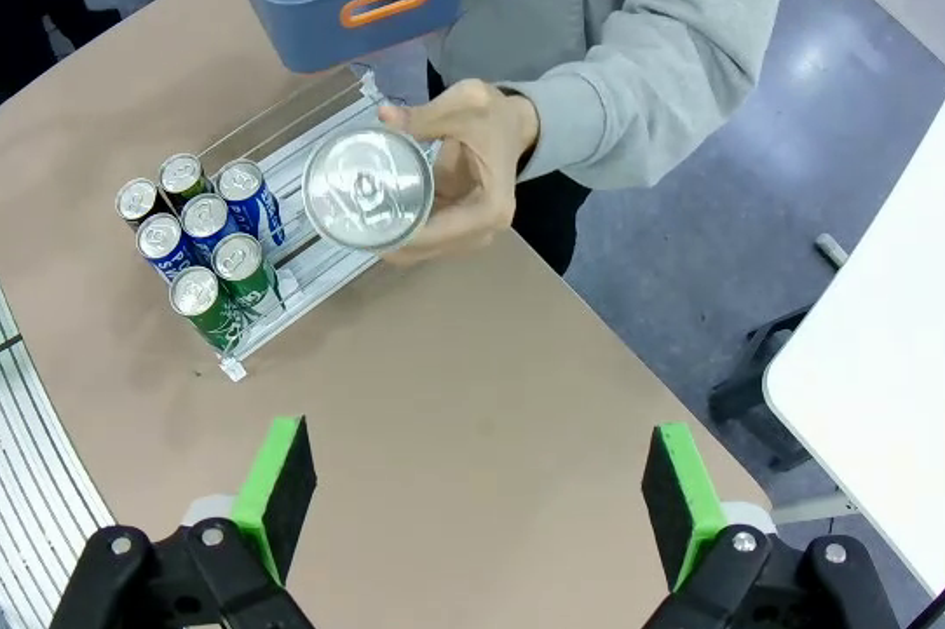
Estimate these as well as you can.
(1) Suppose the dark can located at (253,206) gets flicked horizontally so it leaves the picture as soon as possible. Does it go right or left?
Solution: left
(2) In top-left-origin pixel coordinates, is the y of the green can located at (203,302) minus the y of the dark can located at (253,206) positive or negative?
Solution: positive
